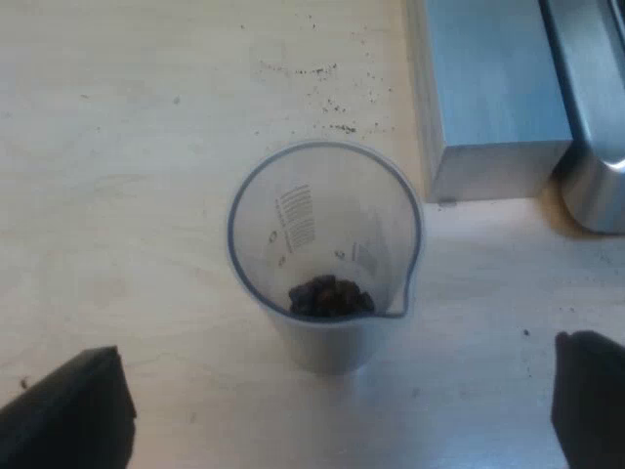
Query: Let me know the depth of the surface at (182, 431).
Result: The camera is 25 centimeters from the surface at (182, 431).
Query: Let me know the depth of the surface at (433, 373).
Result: The camera is 26 centimeters from the surface at (433, 373).
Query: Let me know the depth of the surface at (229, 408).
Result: The camera is 25 centimeters from the surface at (229, 408).
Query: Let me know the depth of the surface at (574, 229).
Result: The camera is 28 centimeters from the surface at (574, 229).
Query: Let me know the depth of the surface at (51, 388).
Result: The camera is 9 centimeters from the surface at (51, 388).
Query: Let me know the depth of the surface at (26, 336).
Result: The camera is 26 centimeters from the surface at (26, 336).
